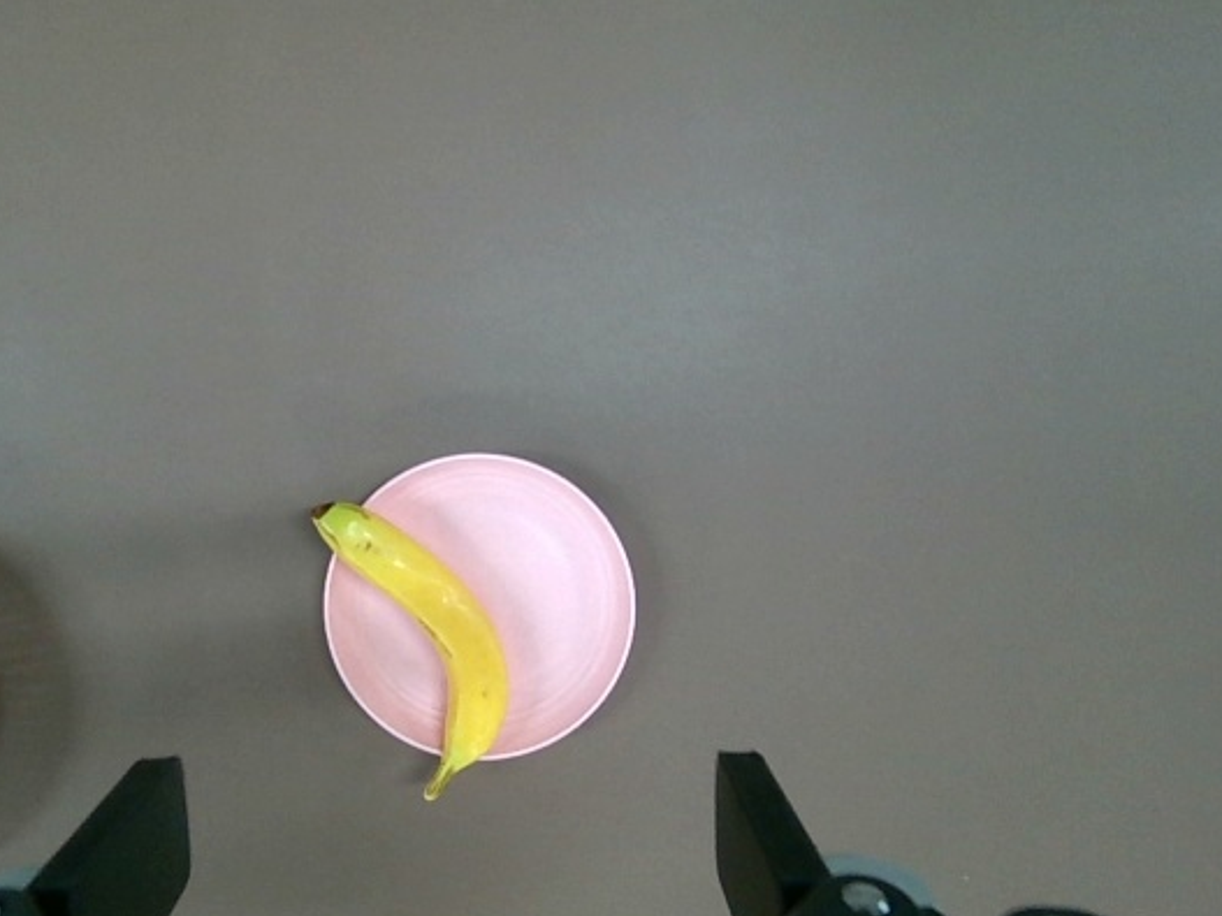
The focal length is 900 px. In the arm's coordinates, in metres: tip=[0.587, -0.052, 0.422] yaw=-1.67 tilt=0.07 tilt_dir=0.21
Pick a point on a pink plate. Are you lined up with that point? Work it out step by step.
Pink plate: pixel (539, 555)
Where the gripper would land: (503, 506)
Error right in the picture ≈ 0.022 m
Error up in the picture ≈ -0.032 m
Picture right, in the arm's axes = (cos(yaw), sin(yaw)) = (cos(-1.67), sin(-1.67)) = (-0.099, -0.995)
Picture up, in the arm's axes = (-sin(yaw), cos(yaw)) = (0.995, -0.099)
Move = error right × picture right + error up × picture up = 0.022 × (-0.099, -0.995) + (-0.032) × (0.995, -0.099) = (-0.034, -0.019) m
Target = tip + move = (0.587, -0.052) + (-0.034, -0.019) = (0.553, -0.071) m
Distance to move = √((-0.034)² + (-0.019)²) = 0.039 m
Lined up (within 0.02 m)? 0.039 ≥ 0.02, so no
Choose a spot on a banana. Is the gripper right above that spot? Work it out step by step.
Banana: pixel (362, 539)
Where the gripper would land: (503, 506)
Error right in the picture ≈ -0.085 m
Error up in the picture ≈ -0.014 m
Picture right, in the arm's axes = (cos(yaw), sin(yaw)) = (cos(-1.67), sin(-1.67)) = (-0.099, -0.995)
Picture up, in the arm's axes = (-sin(yaw), cos(yaw)) = (0.995, -0.099)
Move = error right × picture right + error up × picture up = -0.085 × (-0.099, -0.995) + (-0.014) × (0.995, -0.099) = (-0.006, 0.086) m
Target = tip + move = (0.587, -0.052) + (-0.006, 0.086) = (0.581, 0.034) m
Distance to move = √((-0.006)² + 0.086²) = 0.086 m
Lined up (within 0.02 m)? 0.086 ≥ 0.02, so no
